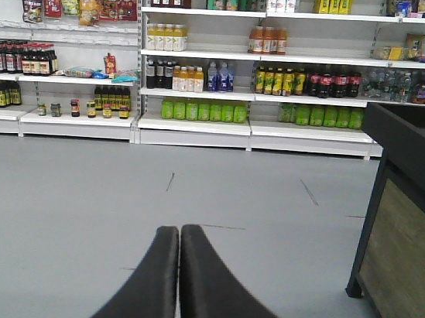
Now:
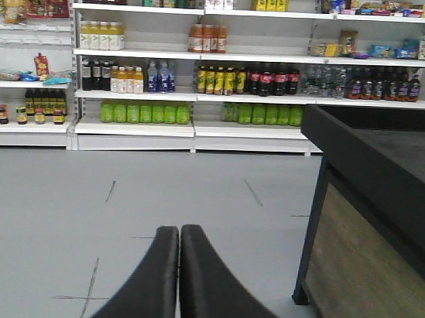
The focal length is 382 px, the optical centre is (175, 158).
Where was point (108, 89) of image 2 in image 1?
[170, 87]
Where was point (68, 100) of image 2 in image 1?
[132, 97]
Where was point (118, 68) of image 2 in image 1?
[180, 68]
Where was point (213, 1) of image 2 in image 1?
[275, 4]
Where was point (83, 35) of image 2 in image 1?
[150, 37]
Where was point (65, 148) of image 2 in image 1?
[128, 141]
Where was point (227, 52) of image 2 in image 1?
[287, 53]
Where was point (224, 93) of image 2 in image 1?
[283, 93]
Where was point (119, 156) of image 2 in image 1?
[177, 151]
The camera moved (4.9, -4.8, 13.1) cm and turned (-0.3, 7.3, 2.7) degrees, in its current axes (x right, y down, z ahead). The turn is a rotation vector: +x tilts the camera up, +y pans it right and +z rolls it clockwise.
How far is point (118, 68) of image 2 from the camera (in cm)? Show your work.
In image 1: (180, 68)
Lens distortion: small
Corrected for the turn = (180, 68) rotated by (0.3, -7.3, -2.7) degrees = (127, 66)
Parallax in x = 127 - 118 = 9 px, too small to triangulate
Estimated depth ≈ 285.2 cm
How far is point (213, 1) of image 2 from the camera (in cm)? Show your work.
In image 1: (275, 4)
Lens distortion: small
Corrected for the turn = (275, 4) rotated by (0.3, -7.3, -2.7) degrees = (217, 2)
Parallax in x = 217 - 213 = 4 px, too small to triangulate
Estimated depth ≈ 264.9 cm
